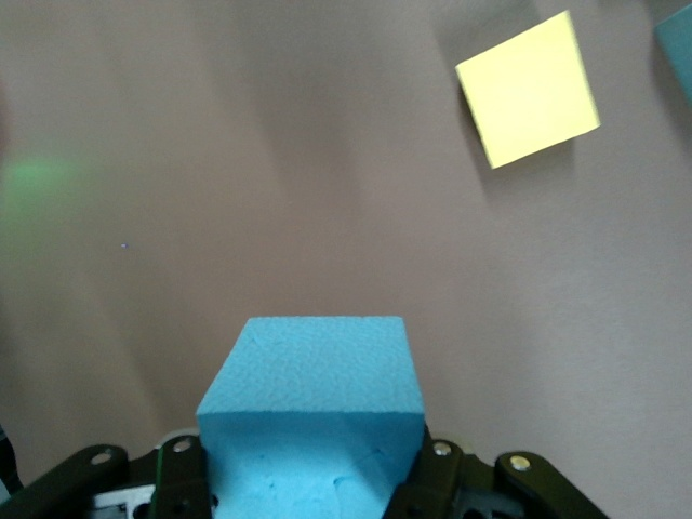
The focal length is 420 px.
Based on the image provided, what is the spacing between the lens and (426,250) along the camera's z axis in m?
0.337

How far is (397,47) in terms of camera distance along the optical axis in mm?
299

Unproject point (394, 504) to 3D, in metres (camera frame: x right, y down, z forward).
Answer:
(0.009, 0.049, 0.086)

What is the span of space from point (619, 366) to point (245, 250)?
0.322 metres

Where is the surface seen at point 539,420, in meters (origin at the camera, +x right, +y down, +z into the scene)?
(0.161, 0.132, 0.353)

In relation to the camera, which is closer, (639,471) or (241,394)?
(241,394)

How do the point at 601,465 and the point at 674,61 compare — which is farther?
the point at 601,465

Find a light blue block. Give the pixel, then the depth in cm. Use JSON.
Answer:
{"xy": [313, 411], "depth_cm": 10.4}

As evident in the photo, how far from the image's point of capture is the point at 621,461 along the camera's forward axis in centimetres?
34.4

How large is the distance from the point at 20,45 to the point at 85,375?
13.86 inches

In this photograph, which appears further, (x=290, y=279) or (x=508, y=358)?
(x=290, y=279)

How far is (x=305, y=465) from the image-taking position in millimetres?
108

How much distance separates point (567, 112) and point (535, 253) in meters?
0.114

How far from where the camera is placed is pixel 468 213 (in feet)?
1.046

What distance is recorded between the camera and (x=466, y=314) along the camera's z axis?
1.125 feet

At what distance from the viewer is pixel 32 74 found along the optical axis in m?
0.390

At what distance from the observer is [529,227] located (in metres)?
0.310

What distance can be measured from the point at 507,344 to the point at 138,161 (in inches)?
14.36
